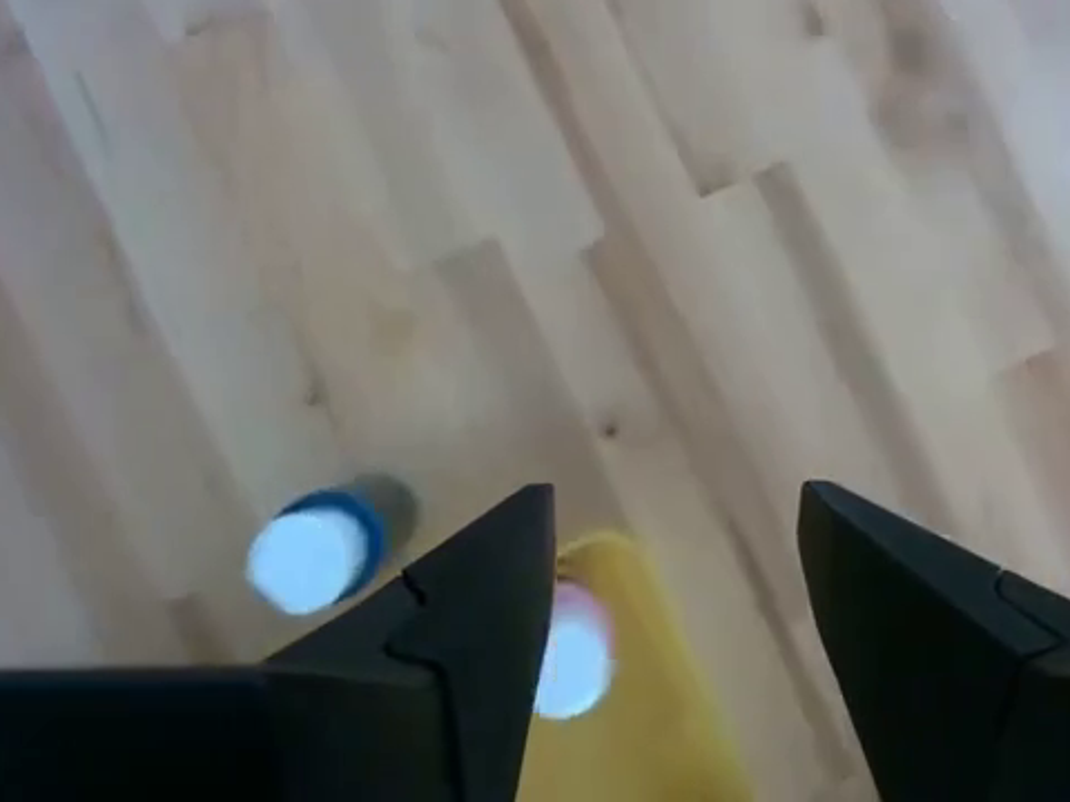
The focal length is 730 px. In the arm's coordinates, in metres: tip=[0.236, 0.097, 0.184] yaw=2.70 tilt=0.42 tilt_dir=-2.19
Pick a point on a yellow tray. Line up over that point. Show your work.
Yellow tray: pixel (640, 749)
Spot straight below the gripper: (613, 463)
Gap right in the picture ≈ 0.012 m
Gap up in the picture ≈ -0.119 m
Picture right, in the arm's axes = (cos(yaw), sin(yaw)) = (cos(2.70), sin(2.70)) = (-0.904, 0.427)
Picture up, in the arm's axes = (-sin(yaw), cos(yaw)) = (-0.427, -0.904)
Move = gap right · picture right + gap up · picture up = 0.012 · (-0.904, 0.427) + (-0.119) · (-0.427, -0.904) = (0.040, 0.113) m
Target = tip + move = (0.236, 0.097) + (0.040, 0.113) = (0.276, 0.210) m
Distance to move = √(0.040² + 0.113²) = 0.120 m
Already lined up (within 0.02 m)? 0.120 ≥ 0.02, so no
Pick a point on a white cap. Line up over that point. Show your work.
White cap: pixel (308, 546)
Spot straight below the gripper: (613, 463)
Gap right in the picture ≈ -0.088 m
Gap up in the picture ≈ -0.017 m
Picture right, in the arm's axes = (cos(yaw), sin(yaw)) = (cos(2.70), sin(2.70)) = (-0.904, 0.427)
Picture up, in the arm's axes = (-sin(yaw), cos(yaw)) = (-0.427, -0.904)
Move = gap right · picture right + gap up · picture up = -0.088 · (-0.904, 0.427) + (-0.017) · (-0.427, -0.904) = (0.087, -0.022) m
Target = tip + move = (0.236, 0.097) + (0.087, -0.022) = (0.323, 0.075) m
Distance to move = √(0.087² + (-0.022)²) = 0.090 m
Already lined up (within 0.02 m)? 0.090 ≥ 0.02, so no
